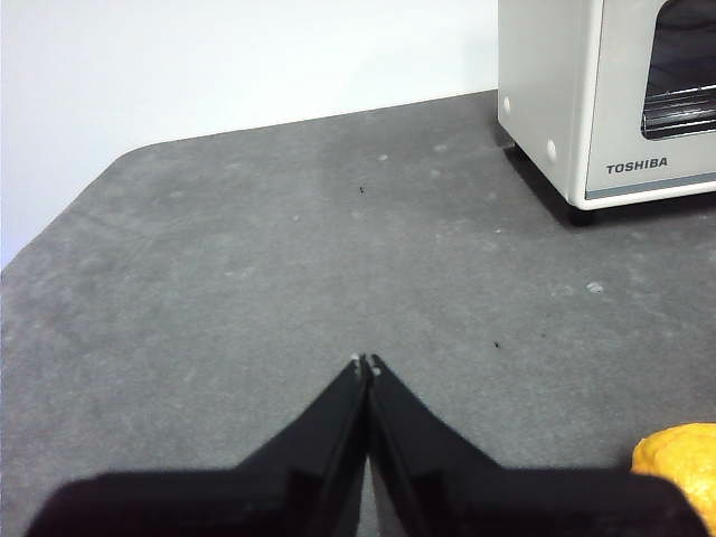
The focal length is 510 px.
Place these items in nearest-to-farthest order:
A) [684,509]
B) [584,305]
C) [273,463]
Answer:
1. [684,509]
2. [273,463]
3. [584,305]

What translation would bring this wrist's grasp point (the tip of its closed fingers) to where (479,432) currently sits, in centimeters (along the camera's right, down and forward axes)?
(5.5, 5.2, 13.0)

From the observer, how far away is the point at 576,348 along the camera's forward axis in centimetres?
29.1

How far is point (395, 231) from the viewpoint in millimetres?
434

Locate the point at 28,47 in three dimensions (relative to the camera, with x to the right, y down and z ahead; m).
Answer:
(-0.437, -0.287, 0.656)

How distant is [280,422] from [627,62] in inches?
11.65

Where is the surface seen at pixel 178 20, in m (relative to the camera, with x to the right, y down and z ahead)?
(-0.241, -0.320, 0.657)

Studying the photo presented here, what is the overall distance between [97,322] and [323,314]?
0.574 ft

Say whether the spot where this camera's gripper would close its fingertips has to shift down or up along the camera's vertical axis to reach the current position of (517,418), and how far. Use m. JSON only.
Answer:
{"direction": "down", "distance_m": 0.046}

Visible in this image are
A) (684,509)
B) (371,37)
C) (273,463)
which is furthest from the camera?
(371,37)

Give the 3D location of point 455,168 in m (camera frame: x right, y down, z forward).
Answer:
(0.093, -0.104, 0.525)

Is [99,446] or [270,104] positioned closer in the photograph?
[99,446]

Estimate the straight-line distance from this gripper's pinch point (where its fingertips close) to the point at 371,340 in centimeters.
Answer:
19.9

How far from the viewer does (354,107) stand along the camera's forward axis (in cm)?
73.6

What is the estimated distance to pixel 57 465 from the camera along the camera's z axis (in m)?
0.274

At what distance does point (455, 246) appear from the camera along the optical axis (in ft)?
1.312

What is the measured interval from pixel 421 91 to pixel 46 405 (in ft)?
1.988

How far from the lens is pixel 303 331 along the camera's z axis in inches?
13.30

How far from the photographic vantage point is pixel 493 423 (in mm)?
256

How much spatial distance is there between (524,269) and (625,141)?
10.7cm

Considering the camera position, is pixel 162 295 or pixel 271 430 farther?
pixel 162 295

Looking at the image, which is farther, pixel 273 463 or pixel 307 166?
pixel 307 166

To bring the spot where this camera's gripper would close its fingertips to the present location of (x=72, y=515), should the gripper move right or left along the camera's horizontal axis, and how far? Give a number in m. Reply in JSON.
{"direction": "left", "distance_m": 0.031}

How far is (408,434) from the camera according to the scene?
0.088 meters

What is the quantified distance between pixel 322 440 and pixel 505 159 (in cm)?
48.6

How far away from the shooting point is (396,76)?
718mm
